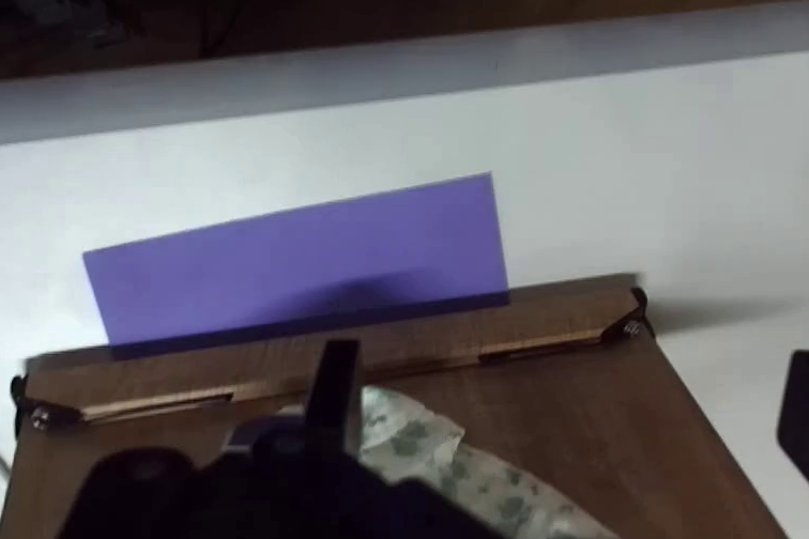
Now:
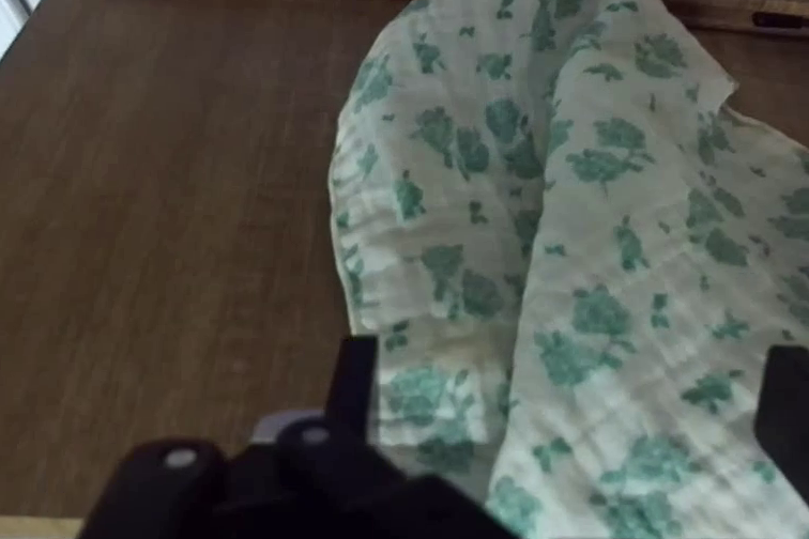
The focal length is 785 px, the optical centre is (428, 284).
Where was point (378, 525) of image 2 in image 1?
on the gripper
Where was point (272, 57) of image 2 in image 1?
hidden
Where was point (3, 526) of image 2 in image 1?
out of view
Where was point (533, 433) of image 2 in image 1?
out of view
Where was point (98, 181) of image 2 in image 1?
out of view
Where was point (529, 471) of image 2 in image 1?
out of view
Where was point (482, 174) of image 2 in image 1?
out of view
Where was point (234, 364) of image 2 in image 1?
out of view
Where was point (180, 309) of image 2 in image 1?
out of view
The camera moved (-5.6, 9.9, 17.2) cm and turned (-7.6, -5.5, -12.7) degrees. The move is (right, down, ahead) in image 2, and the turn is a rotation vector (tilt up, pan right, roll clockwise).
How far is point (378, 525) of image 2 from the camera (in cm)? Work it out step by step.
In image 1: it moves with the camera, so can't triangulate
Depth ≈ 9.2 cm
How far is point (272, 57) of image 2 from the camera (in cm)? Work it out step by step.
In image 1: hidden, so can't triangulate
Depth ≈ 27.4 cm
